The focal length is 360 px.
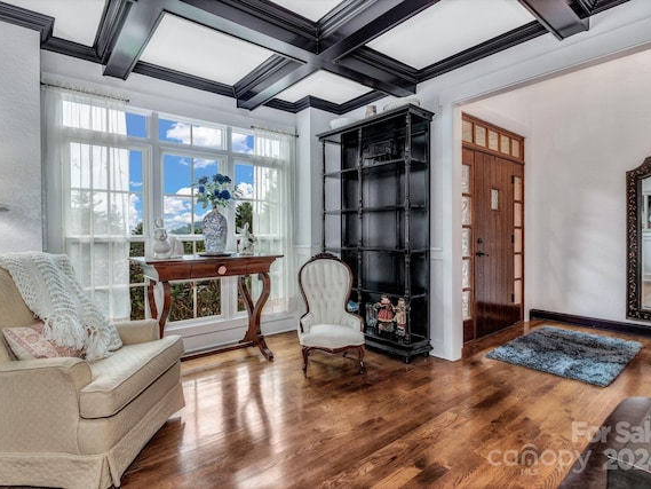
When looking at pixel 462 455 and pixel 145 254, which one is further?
pixel 145 254

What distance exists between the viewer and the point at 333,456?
192 centimetres

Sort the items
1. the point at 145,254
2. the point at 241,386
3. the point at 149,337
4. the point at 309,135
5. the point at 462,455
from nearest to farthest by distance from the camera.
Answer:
the point at 462,455, the point at 149,337, the point at 241,386, the point at 145,254, the point at 309,135

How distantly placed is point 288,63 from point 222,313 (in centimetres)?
262

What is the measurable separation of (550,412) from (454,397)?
0.60 meters

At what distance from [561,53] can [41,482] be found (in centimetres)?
409

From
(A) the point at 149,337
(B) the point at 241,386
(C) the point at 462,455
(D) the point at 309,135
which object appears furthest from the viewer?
(D) the point at 309,135

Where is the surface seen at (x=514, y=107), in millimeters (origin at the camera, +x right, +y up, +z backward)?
(2423, 1762, -4583)

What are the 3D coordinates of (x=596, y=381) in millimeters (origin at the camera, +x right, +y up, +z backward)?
(2150, -1089, -2833)

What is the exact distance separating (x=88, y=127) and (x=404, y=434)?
338 centimetres

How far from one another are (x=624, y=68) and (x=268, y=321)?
16.8 ft

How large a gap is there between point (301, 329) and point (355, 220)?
5.13ft

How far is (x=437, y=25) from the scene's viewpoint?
8.79ft

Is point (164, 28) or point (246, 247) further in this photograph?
point (246, 247)

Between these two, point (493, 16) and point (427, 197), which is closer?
point (493, 16)

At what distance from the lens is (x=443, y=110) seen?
135 inches

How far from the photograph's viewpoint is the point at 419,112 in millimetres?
3323

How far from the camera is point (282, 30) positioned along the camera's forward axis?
2.57m

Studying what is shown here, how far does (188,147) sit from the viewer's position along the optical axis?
12.2 feet

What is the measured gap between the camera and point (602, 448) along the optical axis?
1.08 metres

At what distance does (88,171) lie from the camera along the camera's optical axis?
9.87 feet

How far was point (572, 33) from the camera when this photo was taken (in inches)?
99.5

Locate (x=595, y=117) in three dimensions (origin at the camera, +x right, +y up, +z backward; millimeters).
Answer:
(3312, 1558, -4384)
